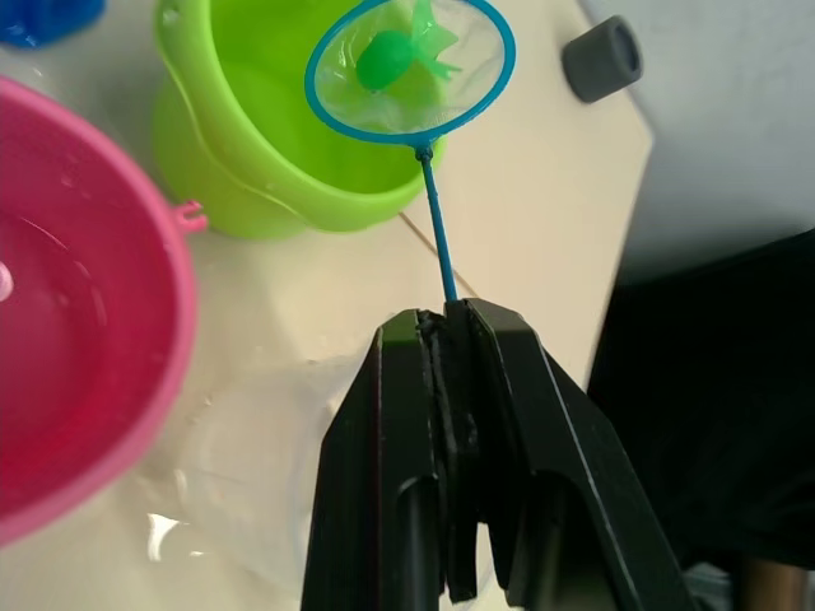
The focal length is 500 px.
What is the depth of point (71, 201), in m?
0.157
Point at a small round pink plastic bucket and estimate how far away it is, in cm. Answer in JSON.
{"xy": [97, 292], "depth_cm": 18.2}
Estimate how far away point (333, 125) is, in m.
0.171
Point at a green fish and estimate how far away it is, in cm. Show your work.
Position in the image: (391, 51)
Opposite edges: (372, 89), (446, 29)
Size in pixels = √((446 − 372)² + (89 − 29)²) = 95 px
Real size ≈ 3.4 cm
Distance from the camera = focal length × real size ÷ size in pixels = 500 × 3.4 ÷ 95 = 17.9 cm
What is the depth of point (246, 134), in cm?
16.4
